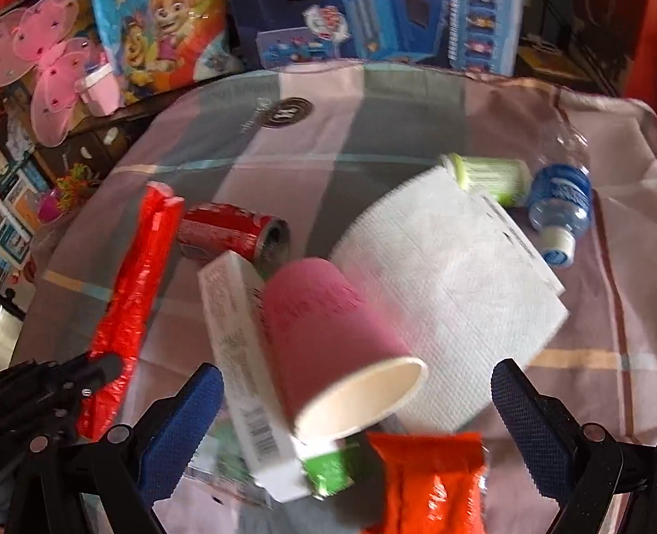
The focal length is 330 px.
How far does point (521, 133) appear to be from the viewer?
0.347m

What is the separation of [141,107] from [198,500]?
0.783 meters

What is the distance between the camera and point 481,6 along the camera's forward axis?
0.948 feet

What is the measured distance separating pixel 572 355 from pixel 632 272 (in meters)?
0.122

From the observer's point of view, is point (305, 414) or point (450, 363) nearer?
point (305, 414)

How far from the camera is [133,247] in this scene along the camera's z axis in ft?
0.633

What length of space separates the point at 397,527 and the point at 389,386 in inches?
3.45

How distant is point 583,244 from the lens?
25.3cm

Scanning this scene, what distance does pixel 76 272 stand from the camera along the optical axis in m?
0.350

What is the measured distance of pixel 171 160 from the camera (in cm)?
44.4

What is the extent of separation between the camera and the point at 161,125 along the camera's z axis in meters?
0.515

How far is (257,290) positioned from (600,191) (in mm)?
365

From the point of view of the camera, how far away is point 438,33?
346 mm

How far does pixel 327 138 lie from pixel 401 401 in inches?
13.01

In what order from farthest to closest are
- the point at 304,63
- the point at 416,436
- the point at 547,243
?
the point at 304,63 → the point at 547,243 → the point at 416,436

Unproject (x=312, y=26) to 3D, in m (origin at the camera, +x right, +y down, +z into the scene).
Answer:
(-0.031, -0.351, 0.387)

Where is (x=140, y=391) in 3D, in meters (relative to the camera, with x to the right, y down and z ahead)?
(-0.171, 0.110, 0.246)

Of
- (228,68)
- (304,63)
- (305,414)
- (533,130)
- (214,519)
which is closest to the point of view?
(305,414)

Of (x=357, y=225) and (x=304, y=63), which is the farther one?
(x=304, y=63)

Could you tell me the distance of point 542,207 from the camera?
239 mm

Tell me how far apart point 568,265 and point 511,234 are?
111mm

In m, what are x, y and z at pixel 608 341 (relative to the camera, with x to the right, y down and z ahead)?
(0.236, 0.063, 0.198)

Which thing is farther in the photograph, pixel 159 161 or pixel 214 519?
pixel 159 161
